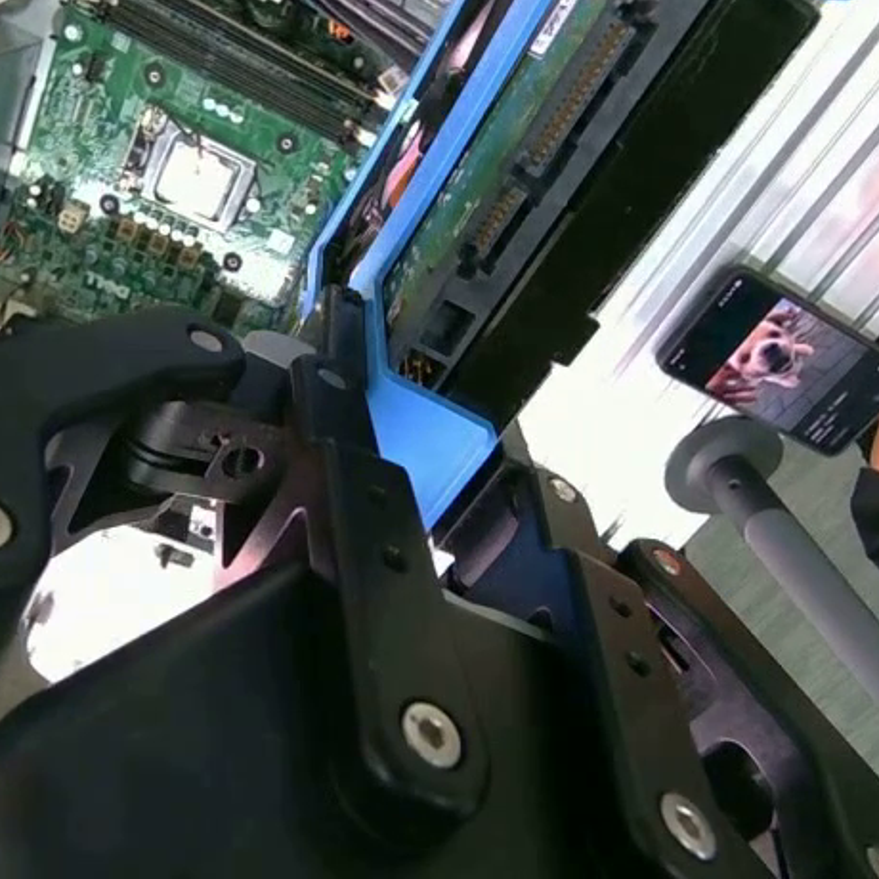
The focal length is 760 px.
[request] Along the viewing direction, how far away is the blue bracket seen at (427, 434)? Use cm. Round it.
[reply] 13 cm
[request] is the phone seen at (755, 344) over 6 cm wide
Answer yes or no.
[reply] yes
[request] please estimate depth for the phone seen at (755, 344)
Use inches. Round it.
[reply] 19 in
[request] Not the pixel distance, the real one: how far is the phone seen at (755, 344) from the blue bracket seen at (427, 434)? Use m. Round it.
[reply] 0.42 m
